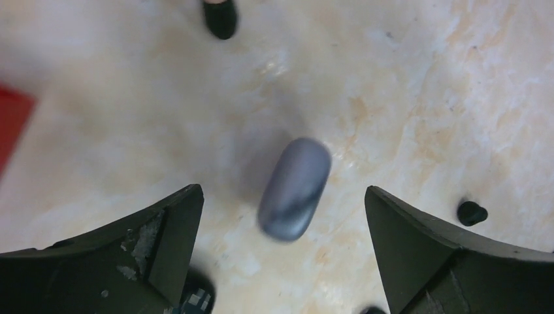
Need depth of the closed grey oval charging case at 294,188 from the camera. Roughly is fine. 16 centimetres
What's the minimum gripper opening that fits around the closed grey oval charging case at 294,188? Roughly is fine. 3 centimetres
